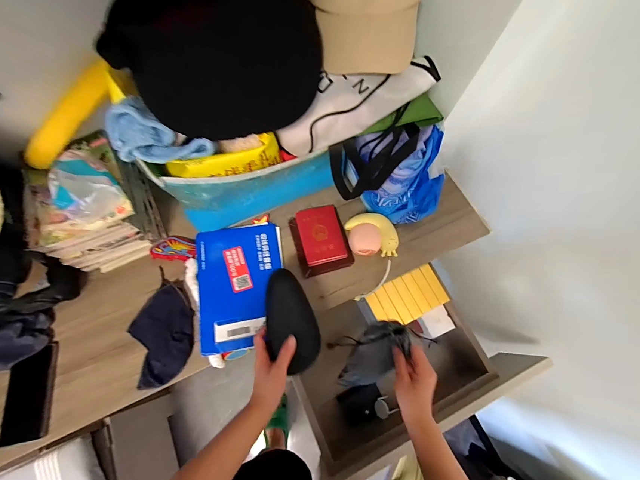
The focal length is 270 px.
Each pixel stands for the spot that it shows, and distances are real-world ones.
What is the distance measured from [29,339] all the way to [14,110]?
40.8 centimetres

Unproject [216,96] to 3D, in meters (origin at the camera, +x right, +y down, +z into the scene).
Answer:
(-0.161, -0.224, 0.421)

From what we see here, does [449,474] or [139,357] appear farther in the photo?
[139,357]

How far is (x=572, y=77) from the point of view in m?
0.436

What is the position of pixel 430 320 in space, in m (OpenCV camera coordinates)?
(0.269, 0.196, 0.660)

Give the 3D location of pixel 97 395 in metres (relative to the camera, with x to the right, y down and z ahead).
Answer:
(-0.424, 0.296, 0.514)

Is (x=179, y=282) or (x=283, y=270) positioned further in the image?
(x=179, y=282)

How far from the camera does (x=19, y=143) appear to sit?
0.465 metres

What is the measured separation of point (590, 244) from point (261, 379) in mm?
809

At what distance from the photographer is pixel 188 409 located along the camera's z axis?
1.105 m

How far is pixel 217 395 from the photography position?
45.41 inches

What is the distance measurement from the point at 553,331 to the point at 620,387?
0.182 m

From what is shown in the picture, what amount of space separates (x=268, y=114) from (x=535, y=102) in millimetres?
482

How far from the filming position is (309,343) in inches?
18.54

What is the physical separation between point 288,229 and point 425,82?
15.44 inches

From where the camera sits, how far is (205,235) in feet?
1.971

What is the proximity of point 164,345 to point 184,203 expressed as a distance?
283mm

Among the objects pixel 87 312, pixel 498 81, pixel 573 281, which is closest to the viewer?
pixel 498 81

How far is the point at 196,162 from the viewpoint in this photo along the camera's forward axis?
1.363 feet

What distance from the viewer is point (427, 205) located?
2.003ft

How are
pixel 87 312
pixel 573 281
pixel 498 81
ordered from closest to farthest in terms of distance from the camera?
pixel 498 81 → pixel 87 312 → pixel 573 281

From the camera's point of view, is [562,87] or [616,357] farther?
[616,357]

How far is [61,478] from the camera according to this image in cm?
66.3
